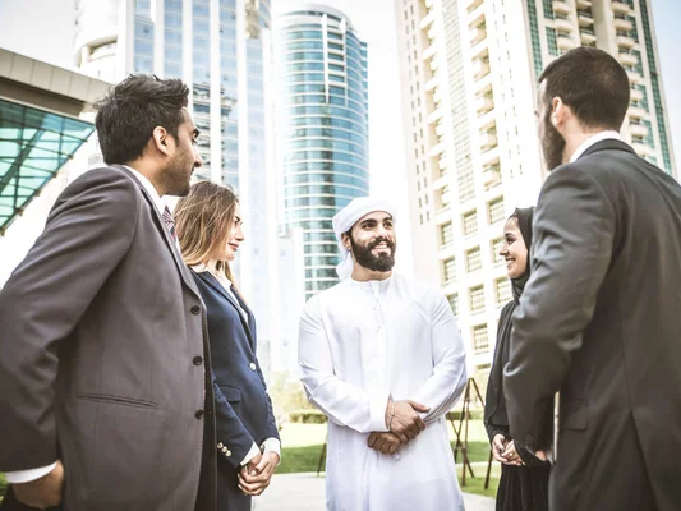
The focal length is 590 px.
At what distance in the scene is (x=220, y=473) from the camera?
1968 millimetres

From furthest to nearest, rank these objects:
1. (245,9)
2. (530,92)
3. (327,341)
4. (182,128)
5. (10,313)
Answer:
(245,9) → (530,92) → (327,341) → (182,128) → (10,313)

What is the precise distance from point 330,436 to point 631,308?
5.56 ft

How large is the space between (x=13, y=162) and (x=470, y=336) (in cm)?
2868

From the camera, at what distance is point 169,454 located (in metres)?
1.41

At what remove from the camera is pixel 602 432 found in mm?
1268

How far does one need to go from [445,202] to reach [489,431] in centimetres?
3713

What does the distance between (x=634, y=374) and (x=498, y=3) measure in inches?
1402

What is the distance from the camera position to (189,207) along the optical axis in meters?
2.36

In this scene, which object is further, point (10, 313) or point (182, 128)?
point (182, 128)

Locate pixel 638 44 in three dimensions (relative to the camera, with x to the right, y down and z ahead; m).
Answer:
(18.29, -12.99, 35.89)

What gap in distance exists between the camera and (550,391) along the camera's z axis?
4.34 ft

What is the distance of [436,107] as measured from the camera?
40.5 metres

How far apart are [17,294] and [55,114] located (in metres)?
7.19

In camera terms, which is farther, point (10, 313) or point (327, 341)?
point (327, 341)

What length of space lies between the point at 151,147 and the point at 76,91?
6.59m

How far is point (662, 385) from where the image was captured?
4.08 ft

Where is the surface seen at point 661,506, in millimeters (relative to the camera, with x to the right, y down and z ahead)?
(660, 517, 1201)

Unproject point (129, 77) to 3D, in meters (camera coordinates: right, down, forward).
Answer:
(-0.62, -0.53, 1.77)

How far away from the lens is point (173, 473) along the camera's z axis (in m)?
1.41

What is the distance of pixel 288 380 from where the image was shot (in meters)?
37.0

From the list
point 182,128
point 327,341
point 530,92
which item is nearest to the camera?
point 182,128

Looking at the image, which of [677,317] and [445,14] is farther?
[445,14]
